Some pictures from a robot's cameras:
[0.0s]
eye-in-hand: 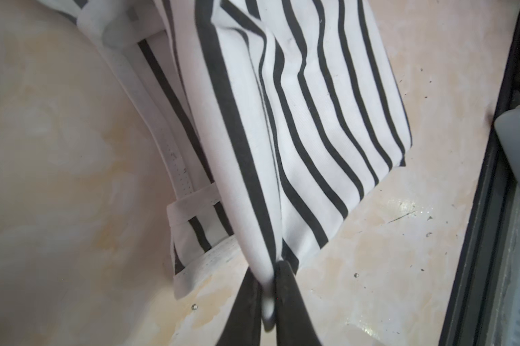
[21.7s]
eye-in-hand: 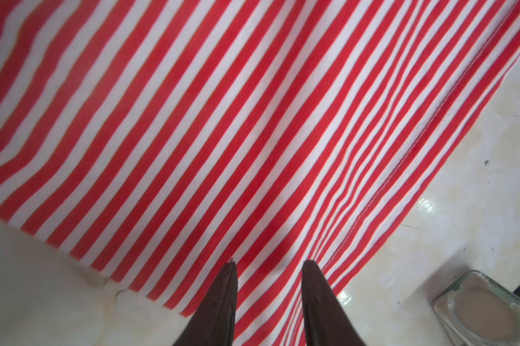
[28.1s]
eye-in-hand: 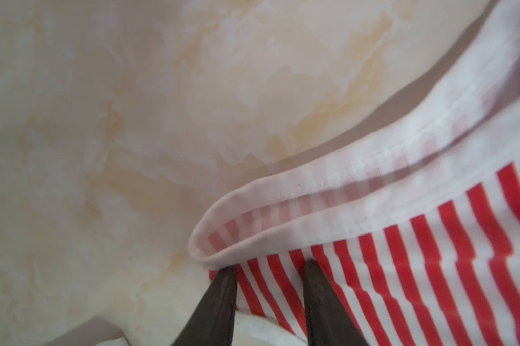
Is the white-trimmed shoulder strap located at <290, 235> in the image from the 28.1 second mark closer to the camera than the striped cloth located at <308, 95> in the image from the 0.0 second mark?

Yes

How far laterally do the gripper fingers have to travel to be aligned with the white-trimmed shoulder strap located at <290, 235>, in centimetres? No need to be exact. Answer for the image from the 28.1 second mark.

1cm to the right

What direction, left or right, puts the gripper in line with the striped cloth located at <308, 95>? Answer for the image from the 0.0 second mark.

Right

